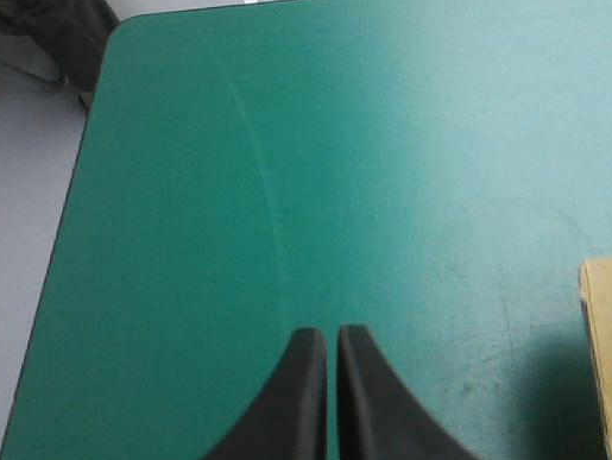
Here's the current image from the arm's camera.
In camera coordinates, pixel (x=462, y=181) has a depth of 42.3 cm.
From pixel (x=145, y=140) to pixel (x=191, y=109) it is 4.5 cm.
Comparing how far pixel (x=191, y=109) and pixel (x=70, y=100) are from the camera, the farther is pixel (x=70, y=100).
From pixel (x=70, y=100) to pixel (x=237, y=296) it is 128.8 cm.
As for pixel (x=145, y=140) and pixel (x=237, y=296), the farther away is pixel (x=145, y=140).
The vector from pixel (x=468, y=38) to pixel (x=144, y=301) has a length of 32.7 cm.
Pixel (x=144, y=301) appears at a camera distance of 41.6 cm.
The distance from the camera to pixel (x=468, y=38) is 47.6 cm.
